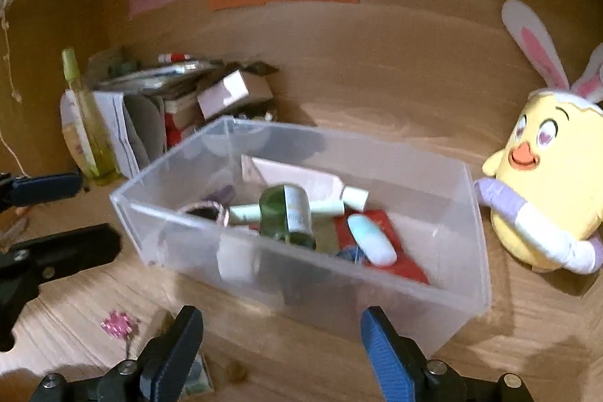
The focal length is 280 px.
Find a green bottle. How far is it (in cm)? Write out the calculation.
Position in the image: (286, 221)
Endpoints: (261, 217), (311, 216)
Span in the image = √((311 - 261)² + (217 - 216)²) = 50 px
Actual span ≈ 3.8 cm
Depth = focal length × actual span / span in the image = 280 × 3.8 / 50 = 21.3 cm
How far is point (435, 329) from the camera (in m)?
0.14
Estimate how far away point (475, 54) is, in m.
0.20
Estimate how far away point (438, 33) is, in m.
0.21
